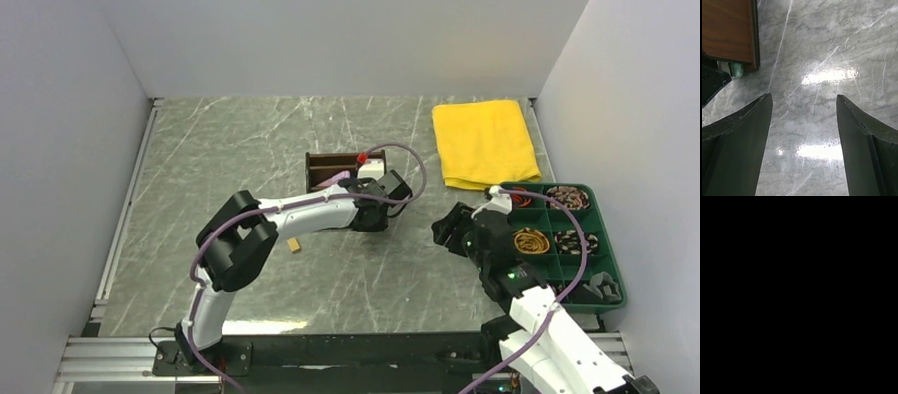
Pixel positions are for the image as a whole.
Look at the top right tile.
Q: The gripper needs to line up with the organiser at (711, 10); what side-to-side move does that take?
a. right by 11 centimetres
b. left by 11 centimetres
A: b
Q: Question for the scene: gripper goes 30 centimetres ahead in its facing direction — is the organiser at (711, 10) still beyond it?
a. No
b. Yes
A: a
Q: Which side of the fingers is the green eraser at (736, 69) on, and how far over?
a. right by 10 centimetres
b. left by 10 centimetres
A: b
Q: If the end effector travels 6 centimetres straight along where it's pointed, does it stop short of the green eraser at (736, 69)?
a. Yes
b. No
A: a
